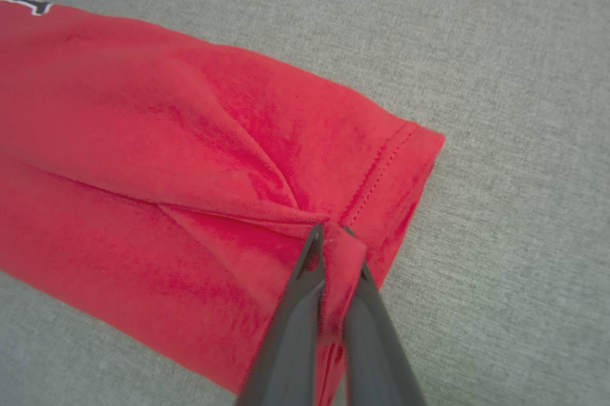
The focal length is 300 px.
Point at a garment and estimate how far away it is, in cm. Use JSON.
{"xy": [146, 155], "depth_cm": 13.2}
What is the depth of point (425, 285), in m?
0.12
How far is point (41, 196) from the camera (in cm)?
14.4
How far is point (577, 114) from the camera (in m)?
0.13
